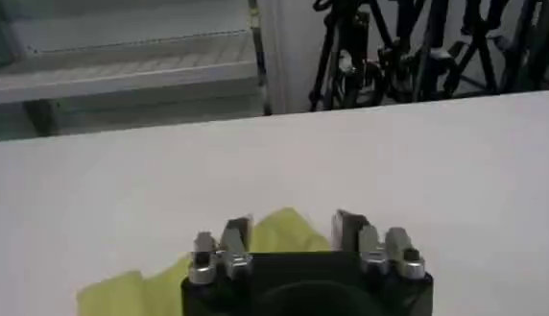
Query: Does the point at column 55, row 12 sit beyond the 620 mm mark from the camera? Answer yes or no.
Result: yes
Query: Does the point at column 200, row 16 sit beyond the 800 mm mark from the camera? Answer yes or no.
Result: yes
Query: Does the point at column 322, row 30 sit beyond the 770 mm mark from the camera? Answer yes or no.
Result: yes
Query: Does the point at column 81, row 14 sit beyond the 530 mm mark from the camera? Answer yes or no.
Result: yes
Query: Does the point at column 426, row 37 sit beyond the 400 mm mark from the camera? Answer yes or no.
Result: yes
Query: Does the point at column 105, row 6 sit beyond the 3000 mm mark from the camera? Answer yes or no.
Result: no
